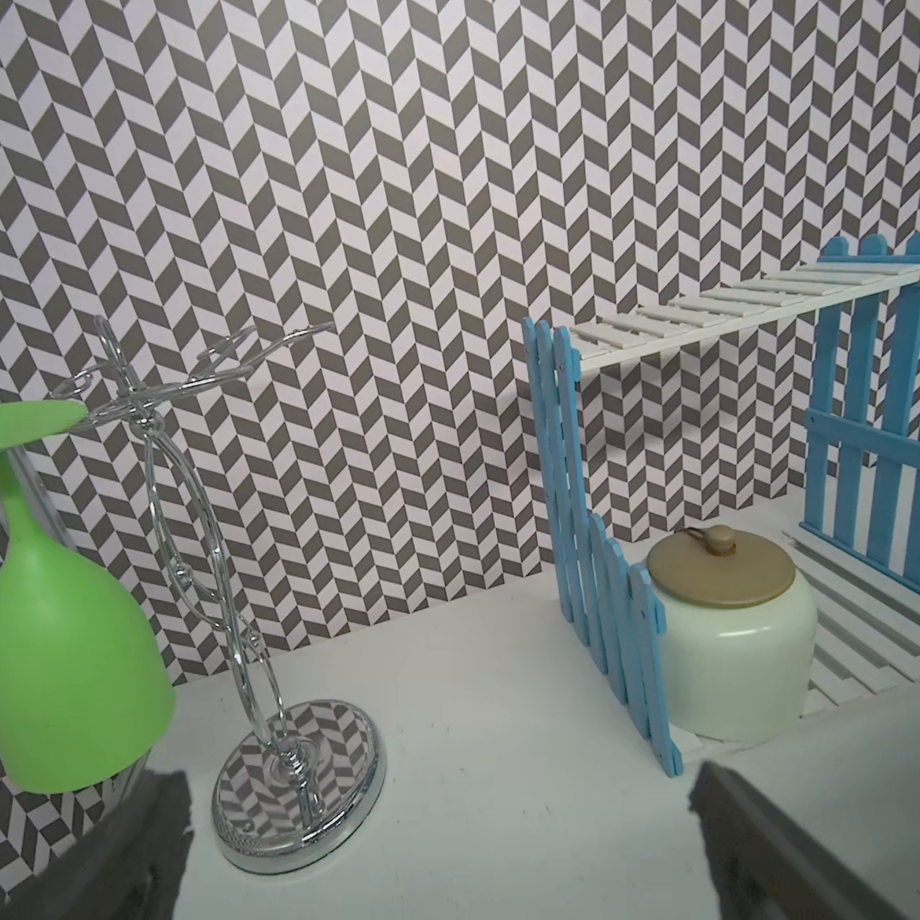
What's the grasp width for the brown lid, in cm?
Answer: approx. 5.8 centimeters
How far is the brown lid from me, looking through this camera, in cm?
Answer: approx. 39.0 centimeters
